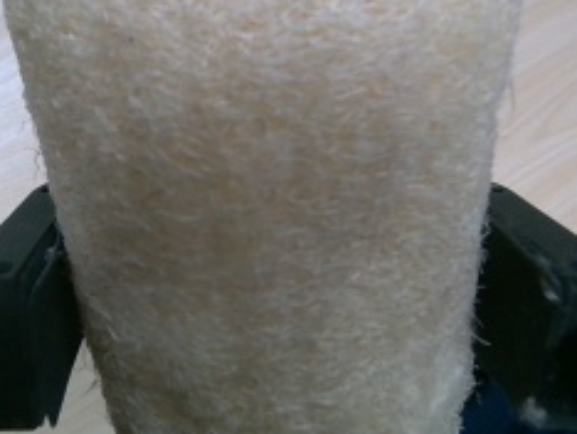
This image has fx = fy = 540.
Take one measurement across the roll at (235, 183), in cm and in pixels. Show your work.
True size ~ 5.3 cm
Edges: (50, 183), (489, 183)
Size in the image = 489 - 50 = 439 px
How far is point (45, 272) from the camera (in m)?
0.07
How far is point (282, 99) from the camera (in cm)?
5.2
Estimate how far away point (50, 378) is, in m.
0.07
